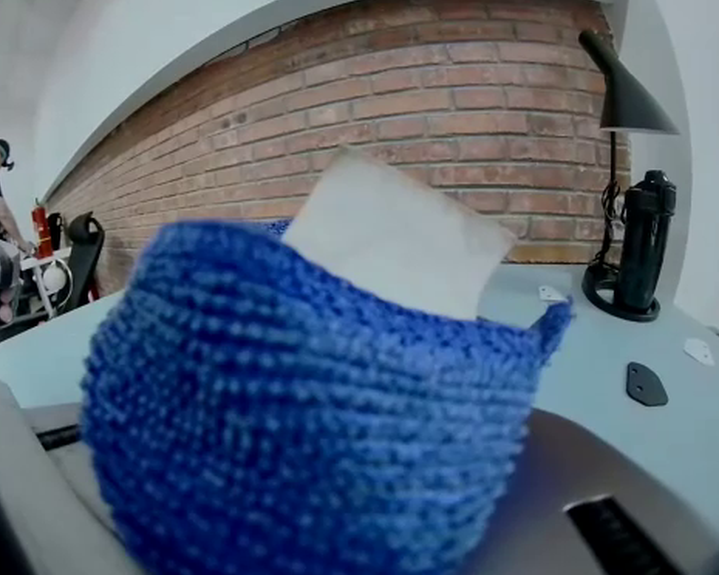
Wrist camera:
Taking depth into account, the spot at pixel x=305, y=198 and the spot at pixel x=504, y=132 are 52.0 cm apart.
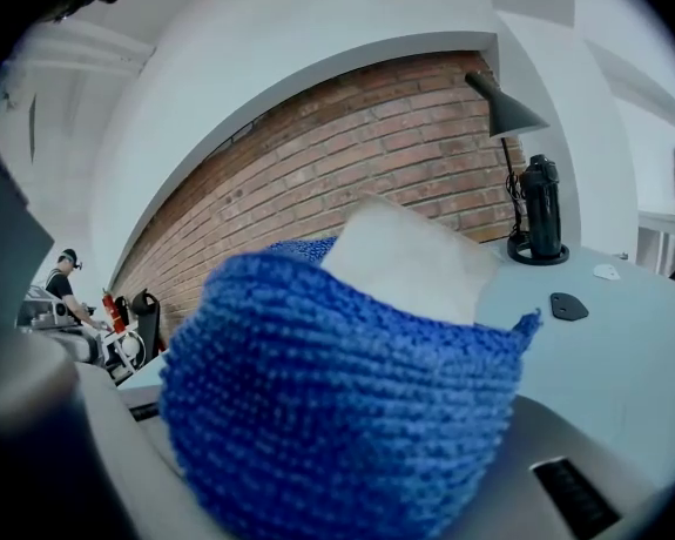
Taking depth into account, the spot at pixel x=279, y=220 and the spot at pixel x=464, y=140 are 69.5 cm apart.
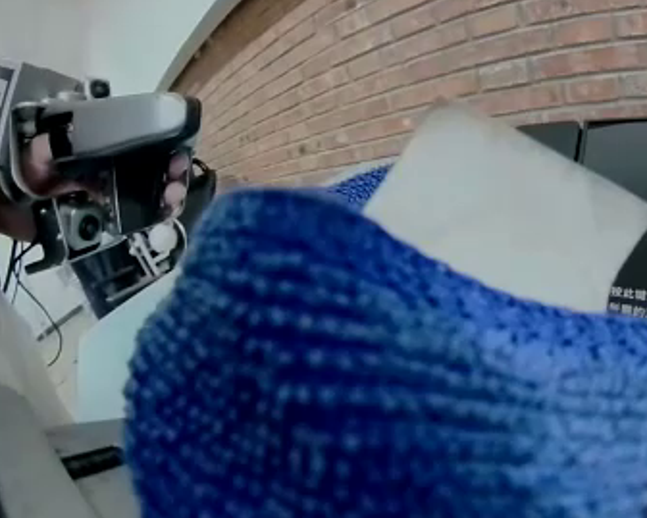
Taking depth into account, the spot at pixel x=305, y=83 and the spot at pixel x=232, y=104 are 51.6 cm apart.
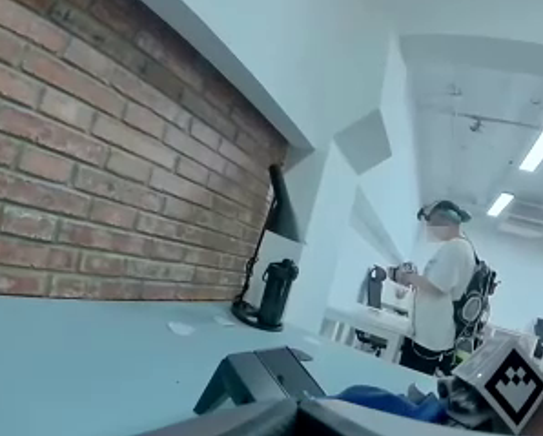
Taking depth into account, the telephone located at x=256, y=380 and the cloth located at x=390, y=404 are 14.3 cm apart.
